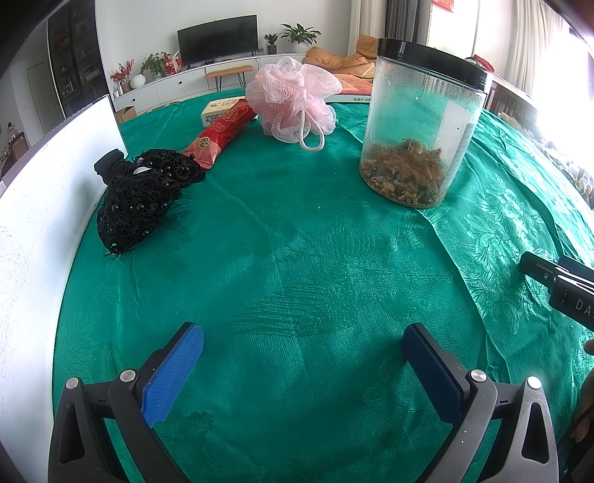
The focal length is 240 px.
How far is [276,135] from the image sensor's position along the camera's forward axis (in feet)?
0.704

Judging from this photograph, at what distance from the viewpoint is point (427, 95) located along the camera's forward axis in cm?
10.5

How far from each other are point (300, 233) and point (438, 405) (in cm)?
12.4

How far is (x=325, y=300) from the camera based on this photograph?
0.401 feet

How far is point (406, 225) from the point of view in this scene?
0.156m

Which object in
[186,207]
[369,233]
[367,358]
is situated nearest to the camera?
[367,358]

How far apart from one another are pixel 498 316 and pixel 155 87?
3.047 meters

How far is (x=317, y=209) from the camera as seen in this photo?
6.56 inches

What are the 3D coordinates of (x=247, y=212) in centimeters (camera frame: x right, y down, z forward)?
(-3.6, -2.1, 16.7)

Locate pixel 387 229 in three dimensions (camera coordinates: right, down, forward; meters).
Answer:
(0.062, -0.009, 0.155)

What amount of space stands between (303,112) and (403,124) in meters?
0.104

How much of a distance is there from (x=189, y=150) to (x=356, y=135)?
182 mm

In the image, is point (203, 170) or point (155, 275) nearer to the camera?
point (155, 275)

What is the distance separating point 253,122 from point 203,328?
0.261 meters

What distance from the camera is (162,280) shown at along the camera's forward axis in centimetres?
13.0

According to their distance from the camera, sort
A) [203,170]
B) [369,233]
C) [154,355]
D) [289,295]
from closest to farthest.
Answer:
[154,355]
[289,295]
[369,233]
[203,170]

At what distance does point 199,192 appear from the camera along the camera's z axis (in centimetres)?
18.4

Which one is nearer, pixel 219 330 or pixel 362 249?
pixel 219 330

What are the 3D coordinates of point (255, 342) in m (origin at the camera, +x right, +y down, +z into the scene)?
(-0.021, 0.050, 0.107)

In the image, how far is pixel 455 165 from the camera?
138 mm

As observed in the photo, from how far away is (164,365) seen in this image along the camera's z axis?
0.224ft

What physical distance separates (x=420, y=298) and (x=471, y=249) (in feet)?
0.226
